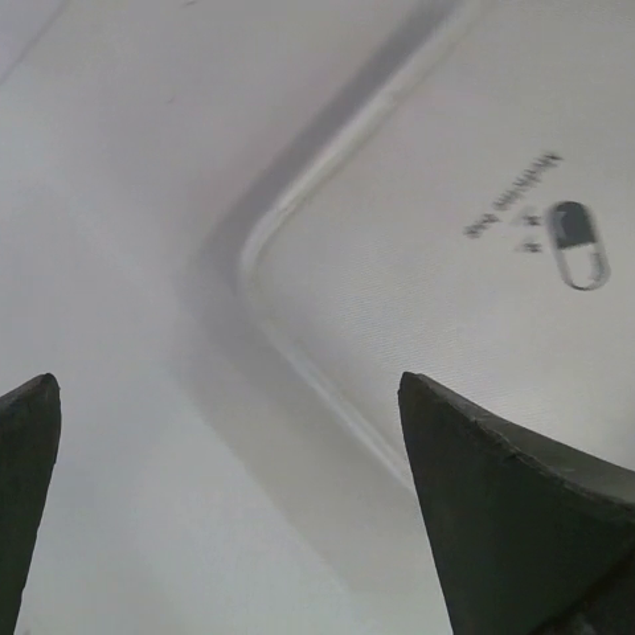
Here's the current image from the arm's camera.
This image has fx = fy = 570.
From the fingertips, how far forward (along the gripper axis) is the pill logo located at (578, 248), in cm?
Estimated 10.1cm.
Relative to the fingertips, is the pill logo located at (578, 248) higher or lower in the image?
The pill logo located at (578, 248) is higher in the image.
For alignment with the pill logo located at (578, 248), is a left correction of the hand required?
no
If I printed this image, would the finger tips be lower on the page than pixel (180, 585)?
No.
